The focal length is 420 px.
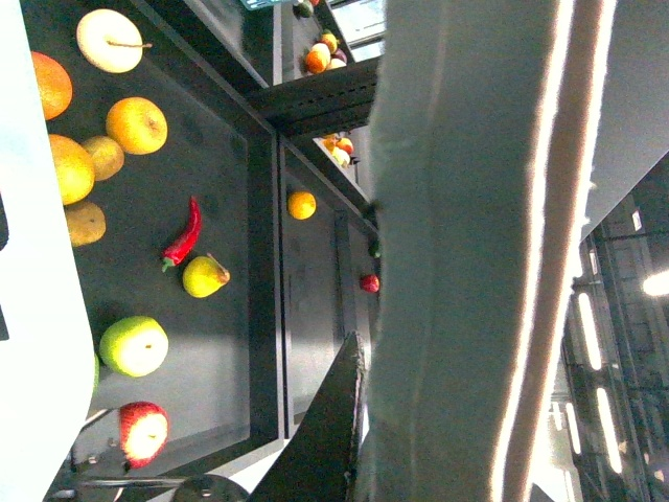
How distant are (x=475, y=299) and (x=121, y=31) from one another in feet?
2.218

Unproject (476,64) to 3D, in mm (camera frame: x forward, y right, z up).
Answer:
(47, 16, 22)

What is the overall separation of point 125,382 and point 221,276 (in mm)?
212

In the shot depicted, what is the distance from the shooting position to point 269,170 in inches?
37.59

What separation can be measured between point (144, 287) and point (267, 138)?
1.615 feet

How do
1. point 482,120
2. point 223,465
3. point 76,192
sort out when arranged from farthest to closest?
point 223,465 → point 76,192 → point 482,120

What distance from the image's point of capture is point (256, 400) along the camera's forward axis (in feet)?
2.753

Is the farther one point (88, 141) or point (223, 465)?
point (223, 465)

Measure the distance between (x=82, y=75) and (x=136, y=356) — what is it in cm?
39.1

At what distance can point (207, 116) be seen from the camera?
0.836 m

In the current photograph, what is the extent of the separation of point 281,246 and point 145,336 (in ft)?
1.429

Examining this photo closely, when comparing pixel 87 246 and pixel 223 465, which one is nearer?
pixel 87 246

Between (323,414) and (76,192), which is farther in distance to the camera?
(76,192)

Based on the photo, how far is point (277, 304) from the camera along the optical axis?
884 mm

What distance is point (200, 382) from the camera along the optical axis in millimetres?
711

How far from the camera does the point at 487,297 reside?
0.164 ft

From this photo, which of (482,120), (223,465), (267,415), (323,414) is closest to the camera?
(482,120)

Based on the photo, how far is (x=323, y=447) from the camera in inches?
2.54

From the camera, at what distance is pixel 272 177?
37.40 inches

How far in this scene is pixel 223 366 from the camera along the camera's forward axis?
77.5 centimetres

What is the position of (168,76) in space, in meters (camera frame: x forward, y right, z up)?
(0.734, -0.292, 0.315)

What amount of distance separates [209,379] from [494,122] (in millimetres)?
765

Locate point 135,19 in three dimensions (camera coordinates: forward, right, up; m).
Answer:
(0.618, -0.297, 0.352)
